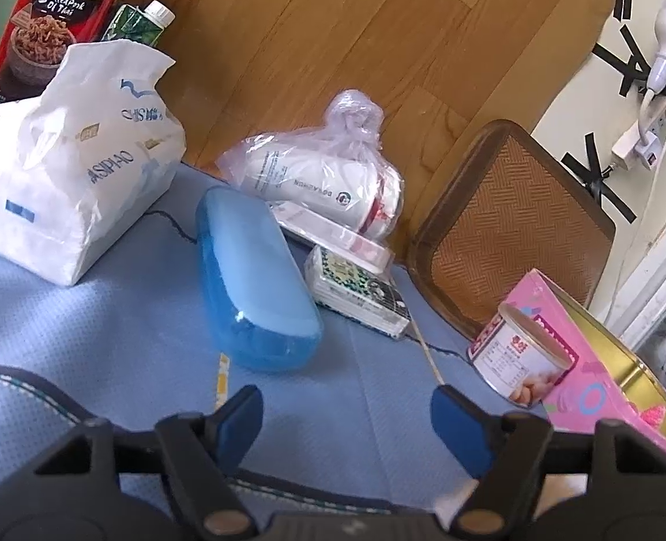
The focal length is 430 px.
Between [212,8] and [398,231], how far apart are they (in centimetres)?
34.7

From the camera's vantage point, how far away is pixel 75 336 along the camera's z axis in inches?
5.60

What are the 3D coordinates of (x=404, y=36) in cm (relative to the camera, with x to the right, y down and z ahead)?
(7.9, -27.1, 43.7)

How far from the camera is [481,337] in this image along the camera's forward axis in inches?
13.99

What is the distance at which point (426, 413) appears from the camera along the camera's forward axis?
0.802 ft

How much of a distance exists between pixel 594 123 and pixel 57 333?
67.8 cm

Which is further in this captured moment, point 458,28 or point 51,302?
point 458,28

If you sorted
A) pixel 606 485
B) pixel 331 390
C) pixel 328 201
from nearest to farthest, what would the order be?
pixel 606 485
pixel 331 390
pixel 328 201

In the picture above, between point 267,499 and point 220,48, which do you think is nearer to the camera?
point 267,499

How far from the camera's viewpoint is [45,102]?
136mm

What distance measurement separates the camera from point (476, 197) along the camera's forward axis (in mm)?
512

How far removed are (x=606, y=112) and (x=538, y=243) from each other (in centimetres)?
24.3

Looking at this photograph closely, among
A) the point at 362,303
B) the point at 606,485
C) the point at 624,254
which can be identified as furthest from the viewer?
the point at 624,254

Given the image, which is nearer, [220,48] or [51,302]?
[51,302]

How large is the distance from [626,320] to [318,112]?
706 millimetres

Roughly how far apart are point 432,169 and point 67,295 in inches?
18.33

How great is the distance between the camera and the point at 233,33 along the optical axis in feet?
1.334

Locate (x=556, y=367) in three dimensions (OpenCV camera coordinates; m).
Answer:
(0.186, 0.079, 0.315)

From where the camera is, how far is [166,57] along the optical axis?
0.817 feet

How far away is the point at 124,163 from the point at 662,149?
649mm

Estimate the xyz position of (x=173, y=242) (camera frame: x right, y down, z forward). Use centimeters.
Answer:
(-9.7, -1.8, 24.7)

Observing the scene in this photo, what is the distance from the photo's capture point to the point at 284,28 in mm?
414

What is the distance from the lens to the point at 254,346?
186 millimetres
